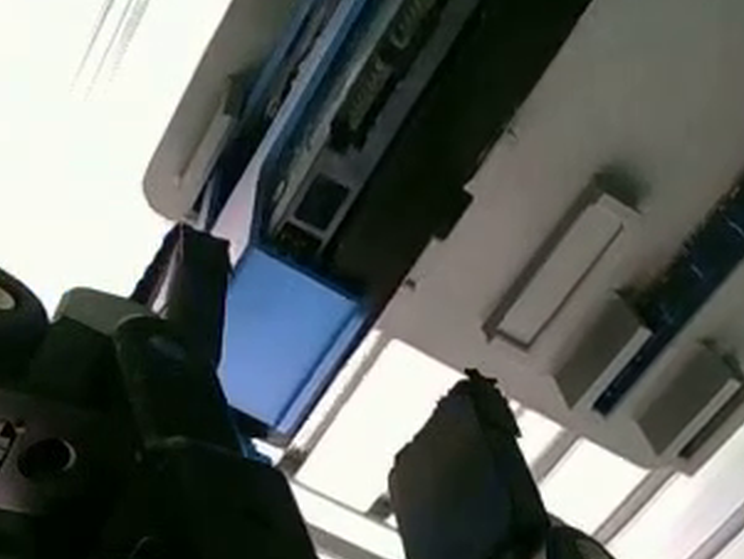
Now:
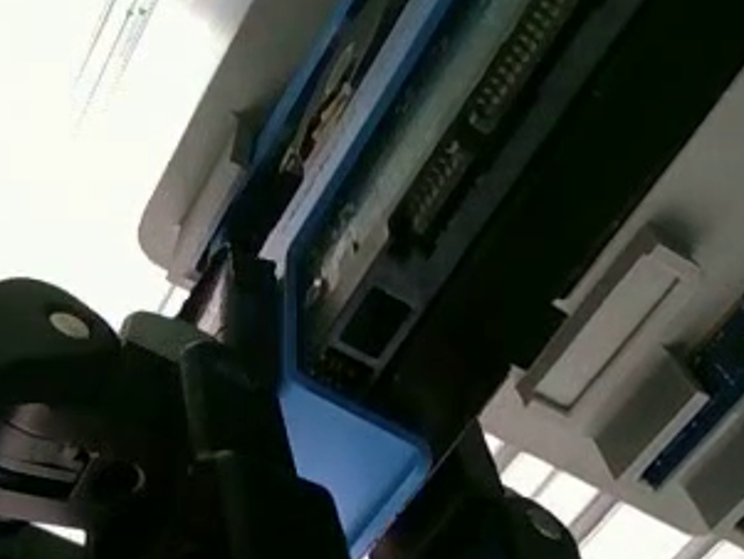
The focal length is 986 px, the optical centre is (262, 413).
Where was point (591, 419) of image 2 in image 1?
[550, 358]
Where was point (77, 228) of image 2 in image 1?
[88, 183]
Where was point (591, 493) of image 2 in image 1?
[555, 430]
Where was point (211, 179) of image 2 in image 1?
[207, 133]
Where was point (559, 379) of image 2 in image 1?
[518, 318]
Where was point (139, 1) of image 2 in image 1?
out of view
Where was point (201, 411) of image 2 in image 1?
moved
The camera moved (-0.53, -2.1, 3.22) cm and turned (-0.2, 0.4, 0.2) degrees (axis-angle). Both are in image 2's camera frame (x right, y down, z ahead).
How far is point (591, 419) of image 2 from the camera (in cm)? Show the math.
In image 1: (550, 358)
Lens distortion: small
Corrected for the turn = (550, 358) rotated by (0.2, -0.4, -0.2) degrees = (542, 354)
Shift in y = 354 − 419 = -65 px
Pixels from centre = 354 − 413 = -59 px
Depth = (focal length × move down − pixels from centre × move ahead) ÷ shift = (986 × (-2.1) − (-59) × 3.22) ÷ (-65) = (-2070.6 − (-189.98)) ÷ (-65) = -1880.62 ÷ (-65) = 28.9 cm
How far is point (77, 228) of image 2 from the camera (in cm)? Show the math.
In image 1: (88, 183)
Lens distortion: small
Corrected for the turn = (88, 183) rotated by (0.2, -0.4, -0.2) degrees = (80, 180)
Shift in y = 180 − 228 = -48 px
Pixels from centre = 180 − 413 = -233 px
Depth = (focal length × move down − pixels from centre × move ahead) ÷ shift = (986 × (-2.1) − (-233) × 3.22) ÷ (-48) = (-2070.6 − (-750.26)) ÷ (-48) = -1320.34 ÷ (-48) = 27.5 cm
